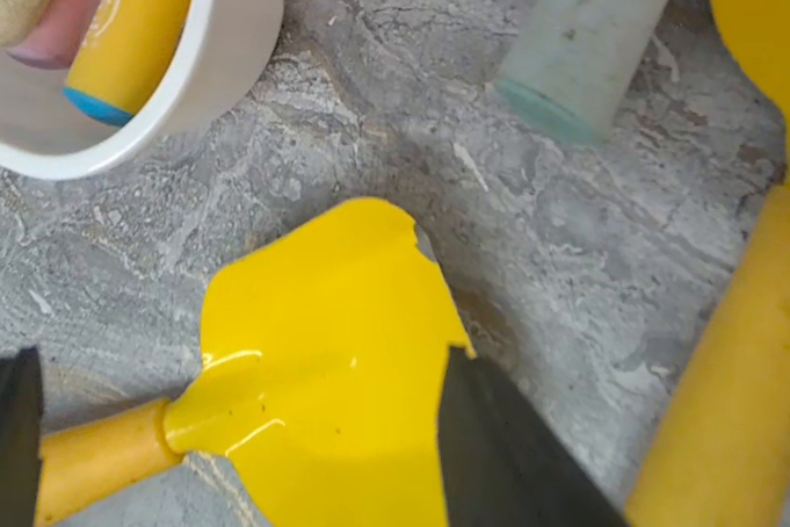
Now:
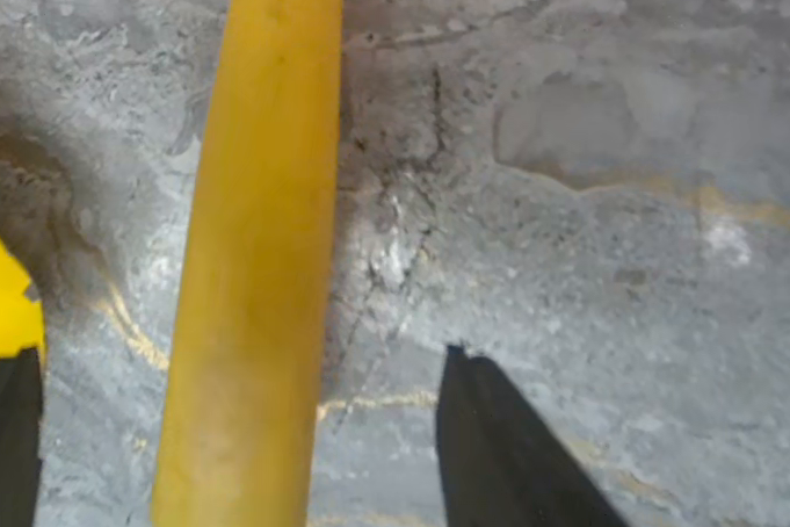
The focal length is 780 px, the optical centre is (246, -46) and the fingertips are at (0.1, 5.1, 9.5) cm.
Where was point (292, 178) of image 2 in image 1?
[774, 443]
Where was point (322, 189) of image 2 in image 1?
out of view
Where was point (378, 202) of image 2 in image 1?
out of view
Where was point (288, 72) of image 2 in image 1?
out of view
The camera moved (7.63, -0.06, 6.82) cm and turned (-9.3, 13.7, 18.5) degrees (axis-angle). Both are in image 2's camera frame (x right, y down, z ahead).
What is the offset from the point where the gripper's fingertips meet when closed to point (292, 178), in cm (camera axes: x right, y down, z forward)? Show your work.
Same point in image 1: (774, 443)
Lens distortion: small
Without the rotation = (774, 443) rotated by (9.3, -13.7, -18.5) degrees = (597, 109)
Disparity in x = 597 - 292 = 305 px
Pixels from centre = 597 - 246 = 351 px
Depth = (focal length * move right - pixels from centre * move ahead) / disparity = (780 * 7.63 - 351 * 6.82) / 305 = (5951.4 - 2393.82) / 305 = 3557.58 / 305 = 11.7 cm
Right of the camera ~ 0.7 cm
Down from the camera ~ 3.1 cm
Offset = (right, down, depth) - fingertips = (0.7, 3.1, 11.7) - (0.1, 5.1, 9.5) = (0.6, -2.0, 2.2) cm
Between the fingers? no
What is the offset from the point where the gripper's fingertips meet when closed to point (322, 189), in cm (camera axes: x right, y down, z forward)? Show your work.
Same point in image 1: out of view, so can't triangulate
Estimated depth ~ 12.3 cm
Right of the camera ~ 1.2 cm
Down from the camera ~ 3.5 cm
Offset = (right, down, depth) - fingertips = (1.2, 3.5, 12.3) - (0.1, 5.1, 9.5) = (1.1, -1.6, 2.8) cm
Between the fingers? no
